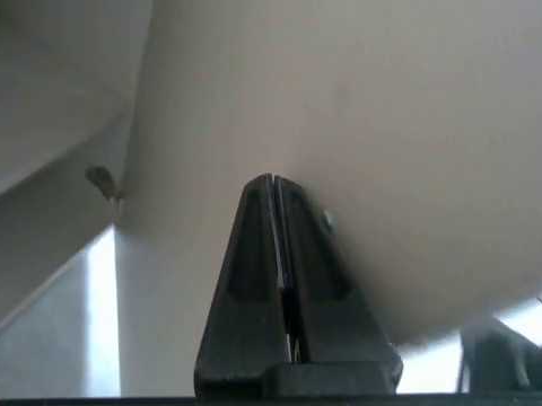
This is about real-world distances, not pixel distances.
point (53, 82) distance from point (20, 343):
441 mm
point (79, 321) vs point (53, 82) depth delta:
205 mm
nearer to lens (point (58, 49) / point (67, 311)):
point (58, 49)
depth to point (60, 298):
649 mm
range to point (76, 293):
666 mm
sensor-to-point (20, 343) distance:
585 mm
